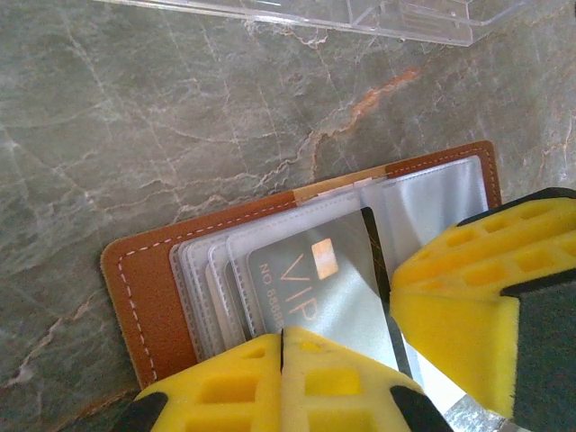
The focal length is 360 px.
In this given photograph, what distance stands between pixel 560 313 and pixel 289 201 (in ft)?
0.24

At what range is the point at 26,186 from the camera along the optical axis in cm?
7.4

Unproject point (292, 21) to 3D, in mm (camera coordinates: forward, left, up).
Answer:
(119, -3, 66)

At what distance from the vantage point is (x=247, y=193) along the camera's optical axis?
4.18 inches

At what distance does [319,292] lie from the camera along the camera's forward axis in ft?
0.35

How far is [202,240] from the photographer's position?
0.09 meters

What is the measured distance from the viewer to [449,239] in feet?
0.42

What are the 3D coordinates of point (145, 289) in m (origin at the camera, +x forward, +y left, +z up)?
(0.083, 0.032, -0.017)

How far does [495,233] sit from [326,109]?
7.1cm

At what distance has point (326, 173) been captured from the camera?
4.93 inches

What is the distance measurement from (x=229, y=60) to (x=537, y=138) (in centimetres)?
24.1

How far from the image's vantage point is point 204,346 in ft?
0.29

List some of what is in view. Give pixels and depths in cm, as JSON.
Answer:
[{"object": "open brown leather wallet", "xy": [145, 298], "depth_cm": 8.2}, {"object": "grey credit card", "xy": [324, 288], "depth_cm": 10.9}]

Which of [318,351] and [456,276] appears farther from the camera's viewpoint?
[456,276]

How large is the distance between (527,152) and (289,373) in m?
0.24

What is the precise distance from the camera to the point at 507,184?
8.41 inches

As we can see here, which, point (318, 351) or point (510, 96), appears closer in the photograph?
point (318, 351)
